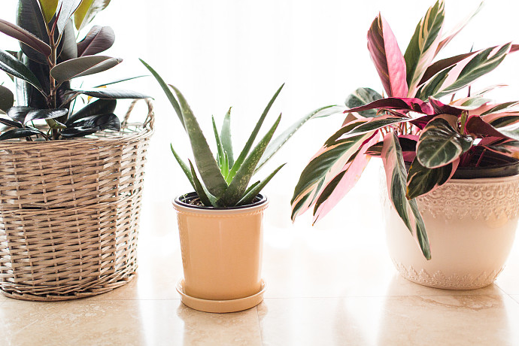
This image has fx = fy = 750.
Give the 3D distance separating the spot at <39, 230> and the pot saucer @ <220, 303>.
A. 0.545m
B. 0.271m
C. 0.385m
B
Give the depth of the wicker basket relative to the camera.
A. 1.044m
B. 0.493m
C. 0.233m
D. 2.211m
A
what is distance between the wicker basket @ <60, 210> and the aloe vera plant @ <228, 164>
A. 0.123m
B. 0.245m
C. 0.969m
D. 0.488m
B
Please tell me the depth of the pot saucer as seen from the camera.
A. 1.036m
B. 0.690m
A
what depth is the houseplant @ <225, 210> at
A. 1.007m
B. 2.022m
A
